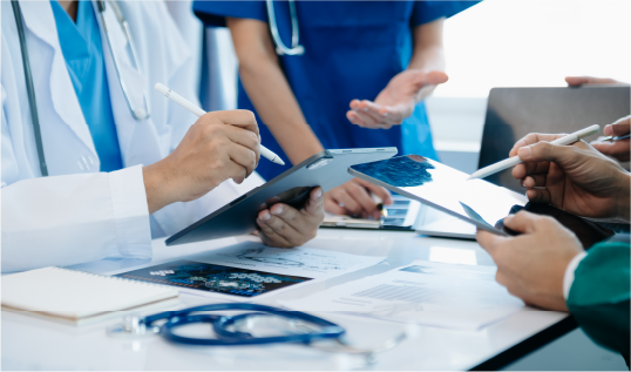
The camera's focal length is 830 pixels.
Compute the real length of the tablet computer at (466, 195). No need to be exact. 28 centimeters
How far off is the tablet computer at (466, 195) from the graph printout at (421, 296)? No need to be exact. 16 centimeters
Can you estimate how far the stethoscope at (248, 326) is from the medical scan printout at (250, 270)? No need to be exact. 20 centimeters
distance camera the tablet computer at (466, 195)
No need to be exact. 89 centimeters
